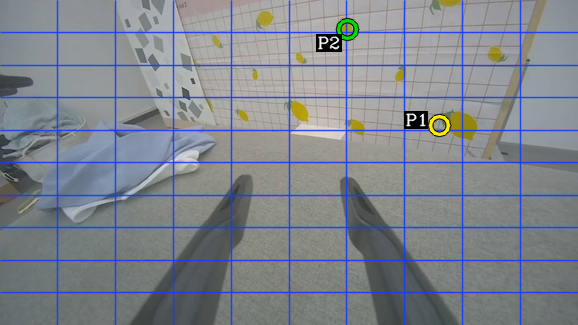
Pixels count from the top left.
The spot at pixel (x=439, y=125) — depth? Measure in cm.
~68.0 centimeters

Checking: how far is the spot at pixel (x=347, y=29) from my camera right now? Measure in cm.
~66.9 centimeters

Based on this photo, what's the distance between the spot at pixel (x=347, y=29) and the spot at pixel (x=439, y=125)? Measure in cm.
~40.8 centimeters

